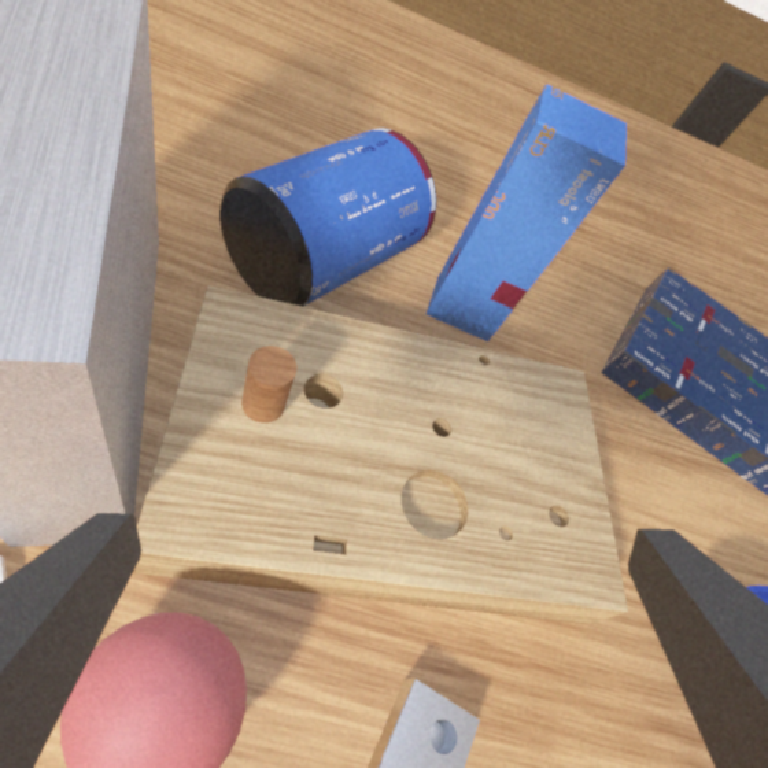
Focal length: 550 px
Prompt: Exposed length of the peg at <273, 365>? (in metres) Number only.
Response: 0.033

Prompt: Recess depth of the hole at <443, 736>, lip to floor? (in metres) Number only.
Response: 0.013

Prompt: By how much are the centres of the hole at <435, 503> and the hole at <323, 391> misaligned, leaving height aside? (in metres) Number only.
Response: 0.074

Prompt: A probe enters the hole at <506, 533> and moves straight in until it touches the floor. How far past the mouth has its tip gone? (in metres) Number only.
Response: 0.003

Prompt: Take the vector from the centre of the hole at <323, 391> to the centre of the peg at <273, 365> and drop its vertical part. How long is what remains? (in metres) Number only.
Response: 0.030

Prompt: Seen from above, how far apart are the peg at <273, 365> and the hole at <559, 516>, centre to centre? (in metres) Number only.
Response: 0.150

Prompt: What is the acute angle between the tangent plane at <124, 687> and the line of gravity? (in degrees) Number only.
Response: 68

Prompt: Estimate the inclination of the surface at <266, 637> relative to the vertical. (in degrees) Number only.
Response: 90

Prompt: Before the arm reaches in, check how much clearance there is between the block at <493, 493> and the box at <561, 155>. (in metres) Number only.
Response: 0.034

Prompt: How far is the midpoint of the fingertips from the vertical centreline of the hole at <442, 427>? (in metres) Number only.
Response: 0.117

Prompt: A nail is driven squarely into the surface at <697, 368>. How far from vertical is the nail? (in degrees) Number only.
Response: 0

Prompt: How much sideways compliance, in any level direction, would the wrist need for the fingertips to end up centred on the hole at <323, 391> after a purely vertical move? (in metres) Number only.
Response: 0.107

